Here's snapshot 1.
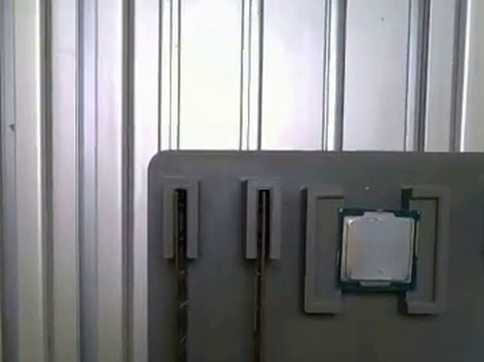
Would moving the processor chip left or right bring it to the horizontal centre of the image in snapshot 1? left
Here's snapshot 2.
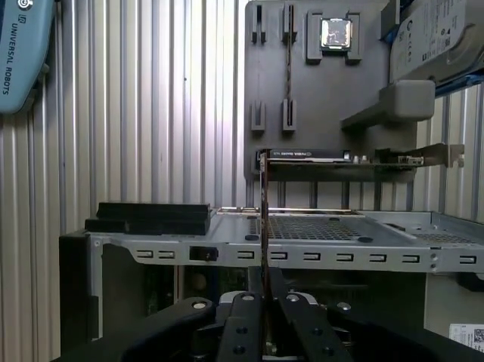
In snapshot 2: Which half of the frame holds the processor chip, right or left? right
